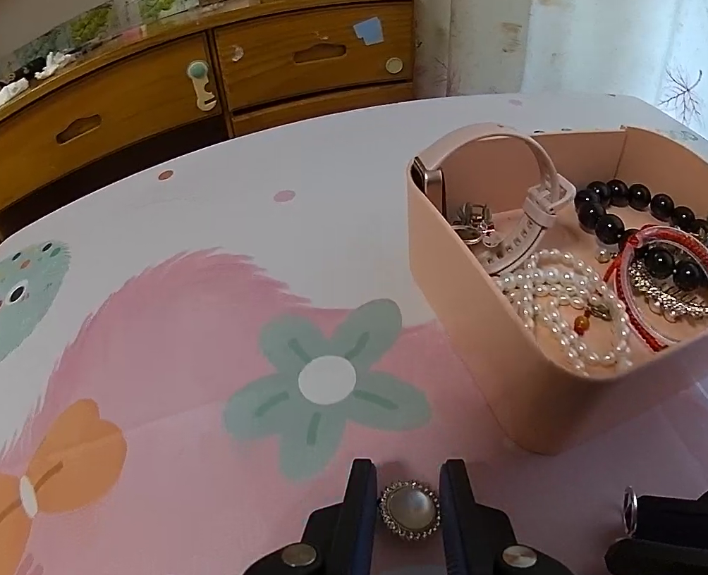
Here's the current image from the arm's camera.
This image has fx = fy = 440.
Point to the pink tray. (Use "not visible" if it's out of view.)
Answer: [502, 339]
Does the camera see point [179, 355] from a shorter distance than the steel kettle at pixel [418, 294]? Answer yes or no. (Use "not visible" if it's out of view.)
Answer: not visible
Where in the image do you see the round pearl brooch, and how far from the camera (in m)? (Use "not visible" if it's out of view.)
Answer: [408, 509], 0.113 metres
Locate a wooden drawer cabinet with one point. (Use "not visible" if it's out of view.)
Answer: [135, 113]
